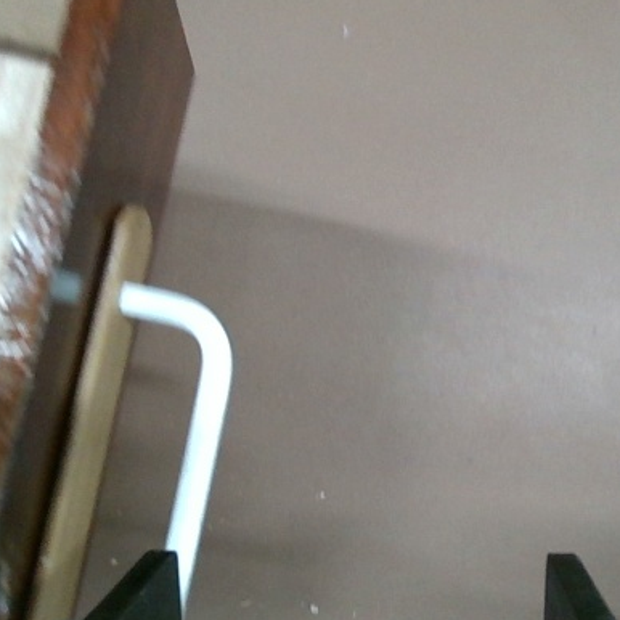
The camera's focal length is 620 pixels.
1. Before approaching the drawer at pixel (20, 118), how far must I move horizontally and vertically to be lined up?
10.4 centimetres to the left and 12.9 centimetres up, then it's aligned.
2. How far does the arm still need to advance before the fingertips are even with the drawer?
Around 3.1 centimetres to go.
